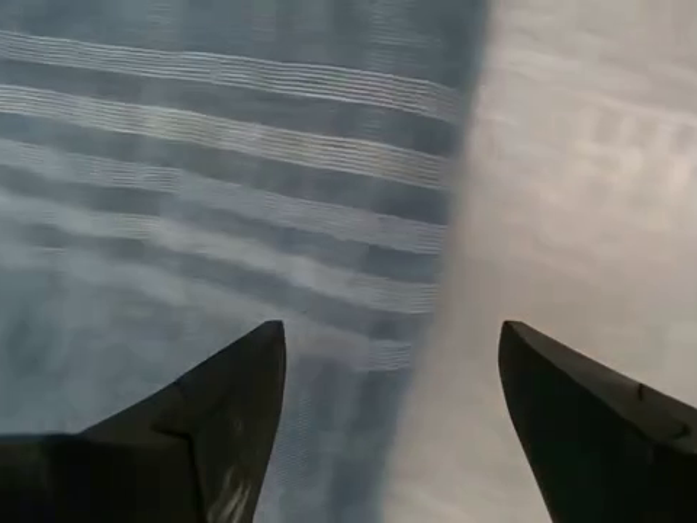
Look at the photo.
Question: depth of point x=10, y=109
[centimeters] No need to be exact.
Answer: Depth: 18 centimeters.

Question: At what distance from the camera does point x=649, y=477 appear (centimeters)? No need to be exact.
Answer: It's roughly 6 centimeters from the lens.

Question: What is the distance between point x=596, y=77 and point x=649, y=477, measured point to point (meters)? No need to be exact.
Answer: approx 0.10 meters

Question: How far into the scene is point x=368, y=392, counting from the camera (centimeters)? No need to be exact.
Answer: The depth is 15 centimeters.

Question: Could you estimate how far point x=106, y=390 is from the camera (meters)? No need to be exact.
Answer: 0.18 meters.

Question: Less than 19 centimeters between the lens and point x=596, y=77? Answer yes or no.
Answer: yes

